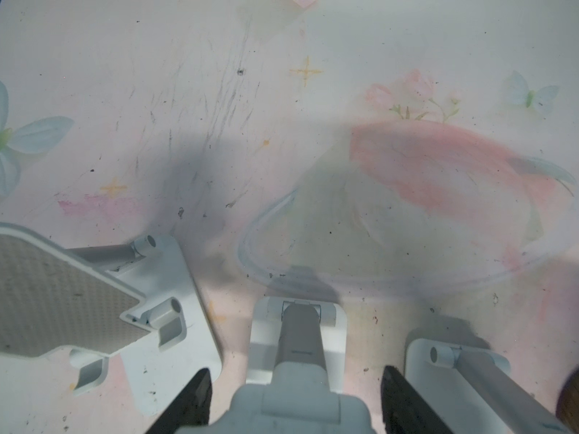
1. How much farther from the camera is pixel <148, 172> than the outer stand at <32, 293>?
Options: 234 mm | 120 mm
120 mm
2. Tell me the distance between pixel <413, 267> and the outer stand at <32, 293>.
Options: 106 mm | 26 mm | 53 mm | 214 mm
214 mm
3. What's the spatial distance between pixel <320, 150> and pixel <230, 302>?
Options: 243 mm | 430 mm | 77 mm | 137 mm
137 mm
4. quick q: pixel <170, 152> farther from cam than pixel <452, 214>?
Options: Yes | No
Yes
